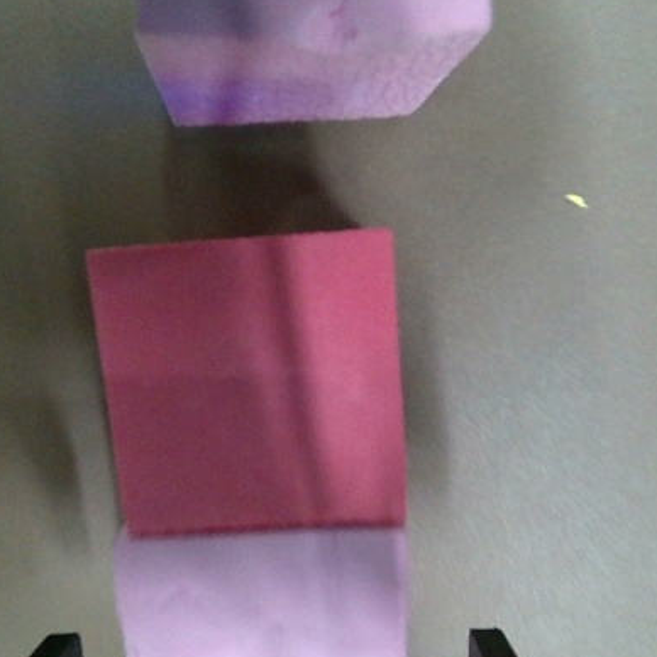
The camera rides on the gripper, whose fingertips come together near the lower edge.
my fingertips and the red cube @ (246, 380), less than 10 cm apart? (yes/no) Yes.
